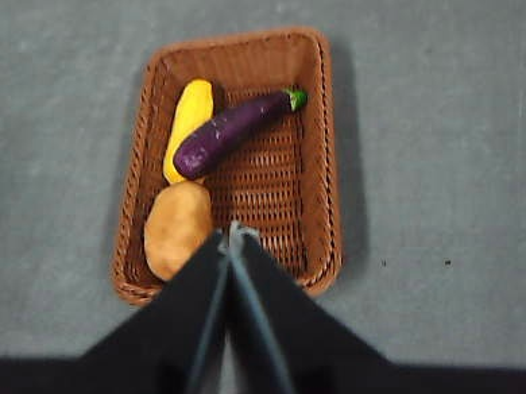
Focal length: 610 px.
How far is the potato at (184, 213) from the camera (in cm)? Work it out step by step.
Physical size ≈ 7.8 cm
Edges: (145, 258), (206, 189)
Size in the image = √((206 − 145)² + (258 − 189)²) = 92 px
Depth = focal length × physical size / size in the image = 610 × 7.8 / 92 = 51.7 cm
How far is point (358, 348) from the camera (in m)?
0.084
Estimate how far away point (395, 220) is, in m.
0.551
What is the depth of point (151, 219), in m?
0.515
